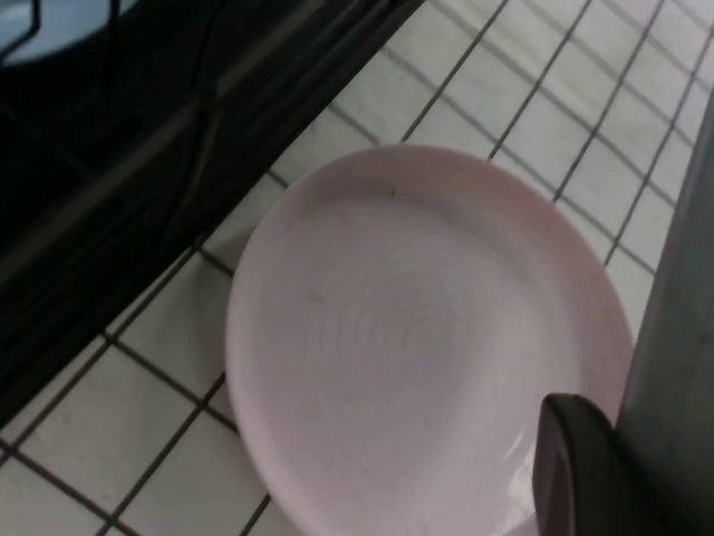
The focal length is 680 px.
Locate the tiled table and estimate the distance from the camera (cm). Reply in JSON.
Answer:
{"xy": [89, 448], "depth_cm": 24.3}

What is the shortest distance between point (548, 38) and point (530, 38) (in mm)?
15

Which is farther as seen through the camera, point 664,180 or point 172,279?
point 664,180

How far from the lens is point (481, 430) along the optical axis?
1.002 ft

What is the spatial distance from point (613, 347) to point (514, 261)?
0.063 meters

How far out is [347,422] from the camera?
0.924ft

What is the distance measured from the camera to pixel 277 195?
308 mm

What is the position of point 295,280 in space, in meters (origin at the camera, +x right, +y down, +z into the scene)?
(-0.028, 0.003, 0.292)

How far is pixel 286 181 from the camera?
0.312 metres

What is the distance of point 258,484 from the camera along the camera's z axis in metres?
0.263

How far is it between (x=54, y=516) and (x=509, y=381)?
0.648ft

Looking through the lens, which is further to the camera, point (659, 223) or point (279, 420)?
point (659, 223)

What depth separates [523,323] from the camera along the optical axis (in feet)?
1.097

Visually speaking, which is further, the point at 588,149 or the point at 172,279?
the point at 588,149

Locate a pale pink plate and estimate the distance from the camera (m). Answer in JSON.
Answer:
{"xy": [413, 335], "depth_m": 0.308}

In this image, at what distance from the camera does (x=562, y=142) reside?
0.394 meters

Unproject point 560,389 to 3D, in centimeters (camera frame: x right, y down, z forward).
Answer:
(9.7, 5.5, 32.9)

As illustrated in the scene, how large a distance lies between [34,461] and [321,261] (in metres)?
0.135

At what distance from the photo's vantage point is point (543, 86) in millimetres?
405
